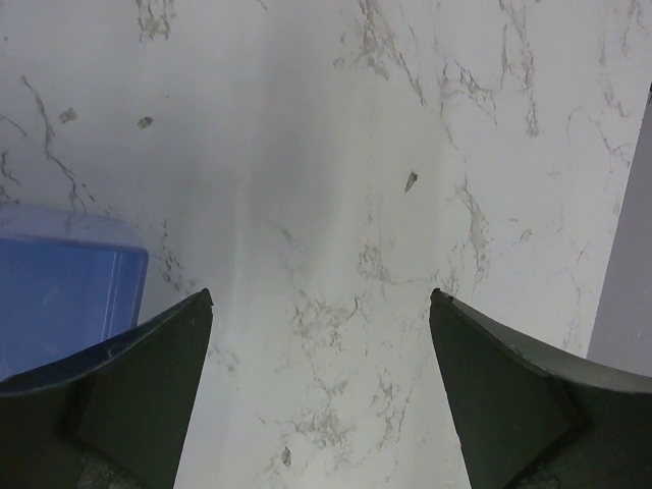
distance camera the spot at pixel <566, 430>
6.5 cm
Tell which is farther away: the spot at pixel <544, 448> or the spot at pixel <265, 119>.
the spot at pixel <265, 119>
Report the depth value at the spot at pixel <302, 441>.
23.1 cm
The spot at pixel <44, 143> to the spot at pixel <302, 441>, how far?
19.8 cm
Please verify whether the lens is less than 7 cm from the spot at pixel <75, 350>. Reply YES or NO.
NO
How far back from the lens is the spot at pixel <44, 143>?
15.3 cm
